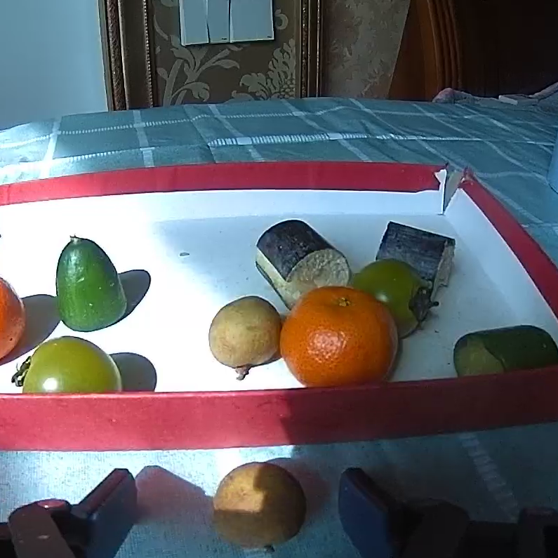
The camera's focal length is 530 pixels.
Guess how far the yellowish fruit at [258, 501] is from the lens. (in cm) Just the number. 14.0
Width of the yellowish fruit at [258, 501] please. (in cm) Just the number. 2.6
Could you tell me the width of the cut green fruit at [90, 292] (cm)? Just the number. 2.9
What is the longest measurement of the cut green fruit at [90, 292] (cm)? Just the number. 4.2
